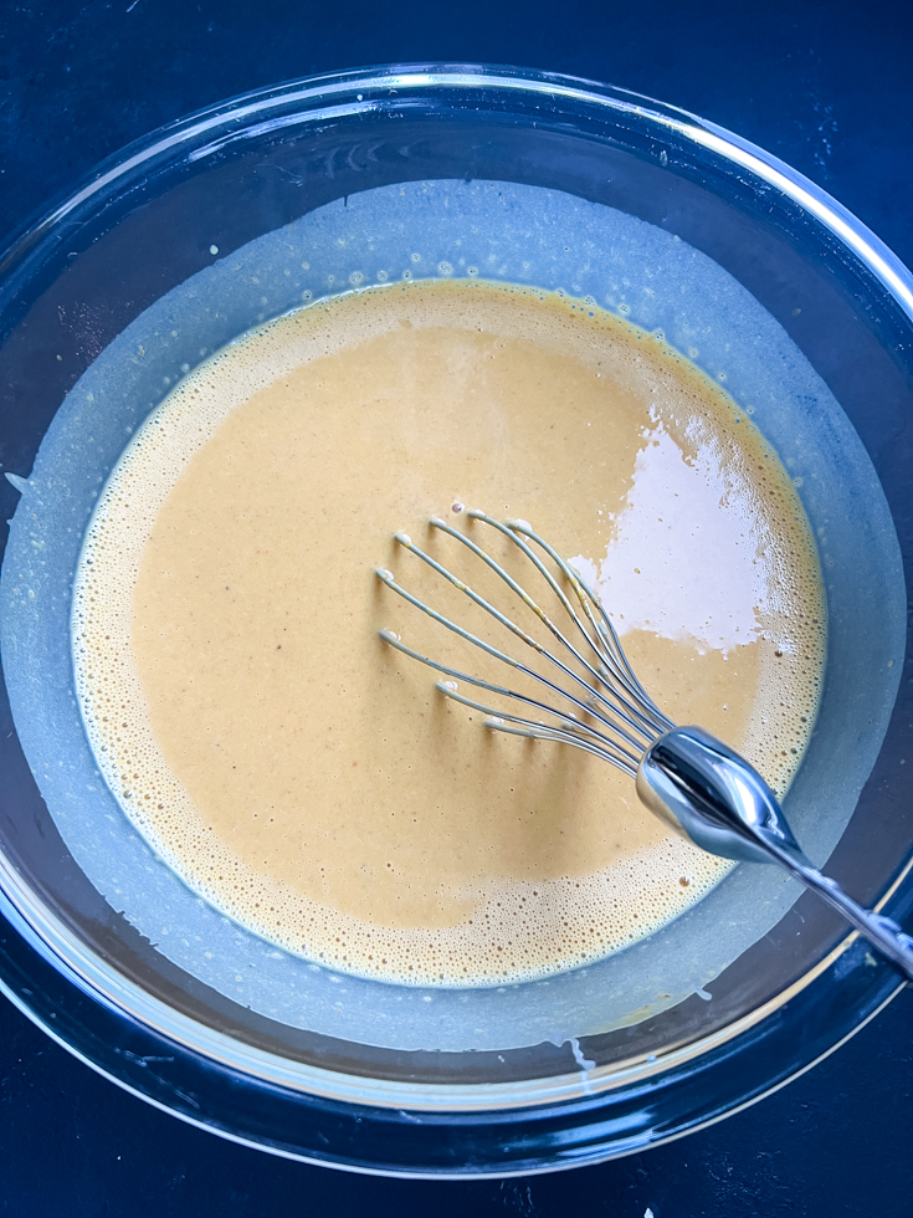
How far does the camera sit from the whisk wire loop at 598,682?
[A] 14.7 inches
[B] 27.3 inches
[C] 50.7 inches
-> A
